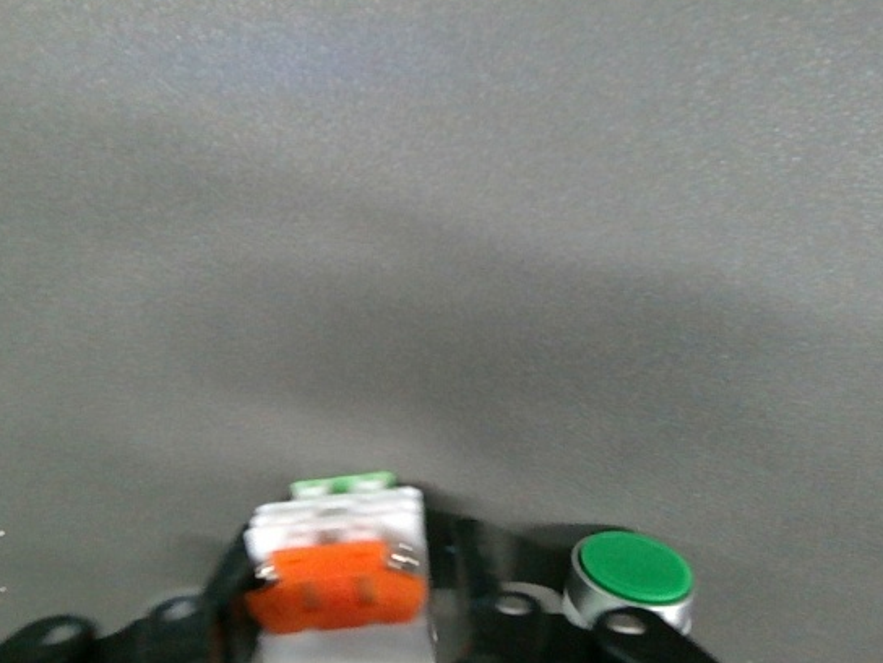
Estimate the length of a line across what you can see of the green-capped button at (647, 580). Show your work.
Actual size ~ 2.6 cm
Opposite edges: (570, 574), (693, 585)
Size in the image = sqrt((693 - 570)**2 + (585 - 574)**2) = 123 px
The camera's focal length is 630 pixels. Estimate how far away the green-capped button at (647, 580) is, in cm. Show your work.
Distance = focal length * actual size / size in the image = 630 * 2.6 / 123 = 13.3 cm
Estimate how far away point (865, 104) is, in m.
0.12
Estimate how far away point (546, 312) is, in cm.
13.8
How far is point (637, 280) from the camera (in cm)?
13.5
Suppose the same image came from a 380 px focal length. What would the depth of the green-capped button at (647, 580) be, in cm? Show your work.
Distance = focal length * actual size / size in the image = 380 * 2.6 / 123 = 8.0 cm
